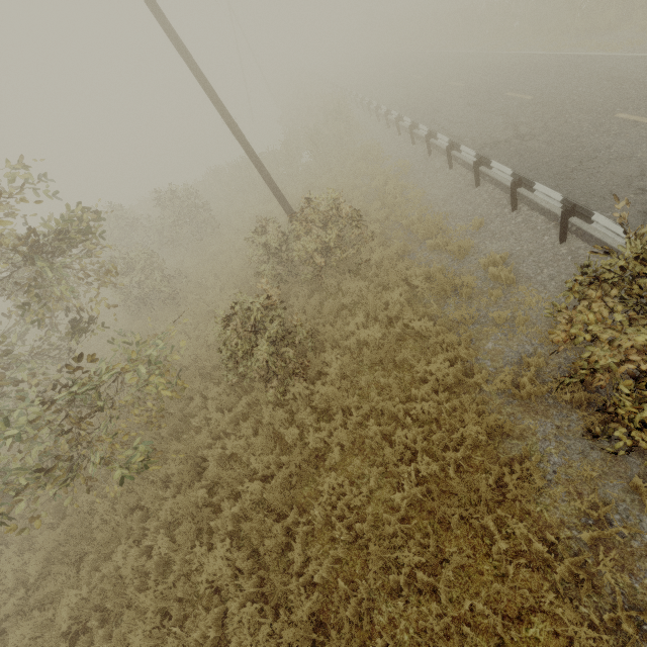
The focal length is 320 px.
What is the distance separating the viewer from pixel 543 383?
5.59 metres

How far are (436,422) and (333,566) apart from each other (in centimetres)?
297

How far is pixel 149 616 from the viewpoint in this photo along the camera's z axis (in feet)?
17.0

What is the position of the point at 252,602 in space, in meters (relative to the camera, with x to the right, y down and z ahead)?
(-1.17, 4.56, 5.29)

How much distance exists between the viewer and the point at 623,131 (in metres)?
8.95

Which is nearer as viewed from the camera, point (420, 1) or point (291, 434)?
point (291, 434)

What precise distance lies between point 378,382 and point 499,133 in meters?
10.9

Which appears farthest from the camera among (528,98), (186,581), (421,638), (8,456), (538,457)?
(528,98)

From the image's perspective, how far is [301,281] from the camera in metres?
11.1

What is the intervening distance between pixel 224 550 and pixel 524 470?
5.06 metres

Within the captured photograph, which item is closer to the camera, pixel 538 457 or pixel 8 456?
pixel 538 457

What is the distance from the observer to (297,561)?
5.14m

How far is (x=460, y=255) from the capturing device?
27.6ft

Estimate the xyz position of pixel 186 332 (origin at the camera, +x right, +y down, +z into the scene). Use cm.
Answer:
(-488, 31, 1152)

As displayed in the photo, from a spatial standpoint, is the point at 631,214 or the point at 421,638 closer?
the point at 421,638

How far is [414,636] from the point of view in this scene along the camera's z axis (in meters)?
4.16

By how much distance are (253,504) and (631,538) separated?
5686 millimetres

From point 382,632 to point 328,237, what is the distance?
818 centimetres

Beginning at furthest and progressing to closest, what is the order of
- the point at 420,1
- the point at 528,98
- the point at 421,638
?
the point at 420,1
the point at 528,98
the point at 421,638

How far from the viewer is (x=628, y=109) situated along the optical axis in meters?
9.55

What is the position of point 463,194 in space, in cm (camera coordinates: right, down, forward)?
(457, -421, 1056)

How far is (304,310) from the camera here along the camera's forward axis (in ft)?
32.8
